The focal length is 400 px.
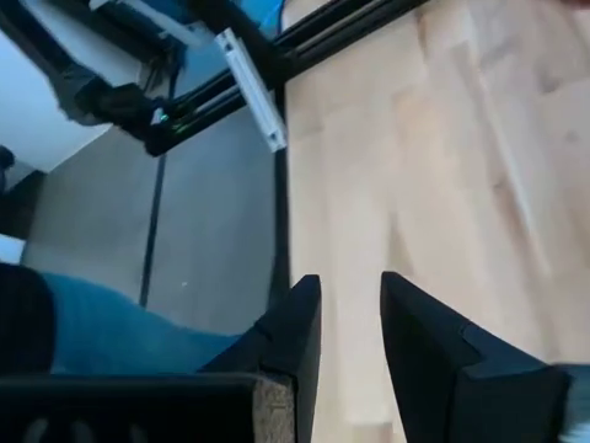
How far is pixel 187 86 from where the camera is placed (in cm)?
254.6

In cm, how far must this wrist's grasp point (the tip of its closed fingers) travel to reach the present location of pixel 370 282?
26.9

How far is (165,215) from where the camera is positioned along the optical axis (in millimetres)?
2145

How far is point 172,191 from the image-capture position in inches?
86.07

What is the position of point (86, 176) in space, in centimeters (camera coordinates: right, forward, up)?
(-153.2, 298.4, 33.1)

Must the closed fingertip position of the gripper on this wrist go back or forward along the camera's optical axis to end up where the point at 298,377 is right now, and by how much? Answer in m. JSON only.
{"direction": "back", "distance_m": 0.046}

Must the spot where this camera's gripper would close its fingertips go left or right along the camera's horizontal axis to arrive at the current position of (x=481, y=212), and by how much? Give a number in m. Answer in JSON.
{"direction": "right", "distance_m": 0.142}

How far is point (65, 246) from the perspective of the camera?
109.01 inches

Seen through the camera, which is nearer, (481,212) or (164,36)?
(481,212)

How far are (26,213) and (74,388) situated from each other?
4.14m

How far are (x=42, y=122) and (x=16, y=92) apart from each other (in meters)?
0.27

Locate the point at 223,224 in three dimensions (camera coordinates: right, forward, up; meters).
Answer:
(-0.324, 1.823, -0.014)

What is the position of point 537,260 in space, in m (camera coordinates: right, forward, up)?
(0.183, 0.289, -0.029)

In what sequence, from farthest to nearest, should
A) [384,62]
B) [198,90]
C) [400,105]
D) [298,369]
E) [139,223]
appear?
1. [139,223]
2. [198,90]
3. [384,62]
4. [400,105]
5. [298,369]

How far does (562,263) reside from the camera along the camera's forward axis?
27.9cm

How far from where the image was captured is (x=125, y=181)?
8.404 ft

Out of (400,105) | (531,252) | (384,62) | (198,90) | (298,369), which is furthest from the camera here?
(198,90)

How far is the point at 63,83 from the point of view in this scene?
0.56m

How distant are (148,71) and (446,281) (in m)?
3.07

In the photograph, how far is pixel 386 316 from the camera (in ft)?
0.31

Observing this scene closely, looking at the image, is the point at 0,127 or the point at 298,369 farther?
the point at 0,127

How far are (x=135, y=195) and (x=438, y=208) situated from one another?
234.2 centimetres

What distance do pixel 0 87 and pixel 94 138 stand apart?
64.4cm

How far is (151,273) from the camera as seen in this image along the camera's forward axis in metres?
2.04

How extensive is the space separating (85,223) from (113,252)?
54.4 centimetres

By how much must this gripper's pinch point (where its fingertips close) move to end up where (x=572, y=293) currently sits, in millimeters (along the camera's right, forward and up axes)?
(180, 161, -32)

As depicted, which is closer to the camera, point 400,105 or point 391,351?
point 391,351
